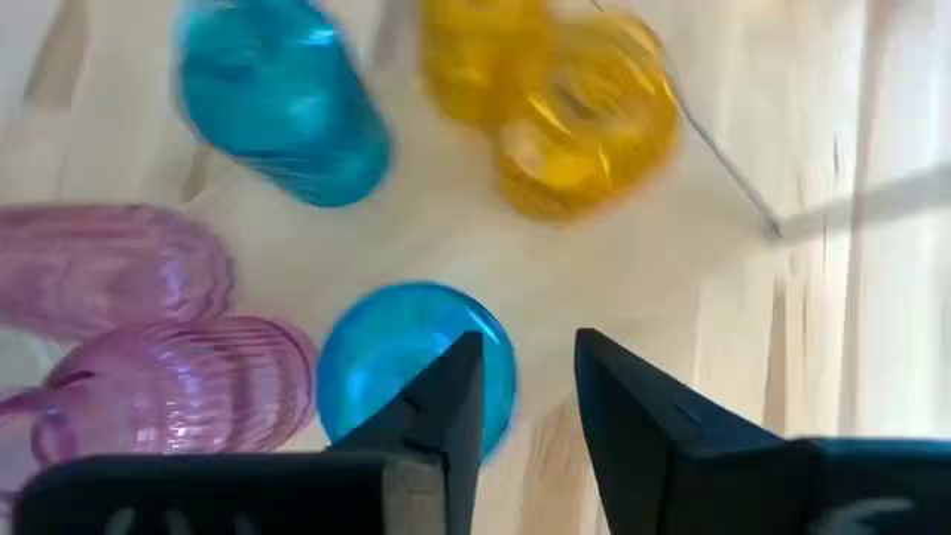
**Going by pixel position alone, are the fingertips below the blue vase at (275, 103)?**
Yes.

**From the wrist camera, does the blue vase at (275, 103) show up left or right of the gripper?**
Relative to the end effector, the blue vase at (275, 103) falls on the left.

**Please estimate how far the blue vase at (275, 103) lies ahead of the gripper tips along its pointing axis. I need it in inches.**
The approach depth from the fingertips to the blue vase at (275, 103) is about 3.0 inches.

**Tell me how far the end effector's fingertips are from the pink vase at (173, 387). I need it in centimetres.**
Straight-line range from the fingertips to the pink vase at (173, 387): 11.9 centimetres.

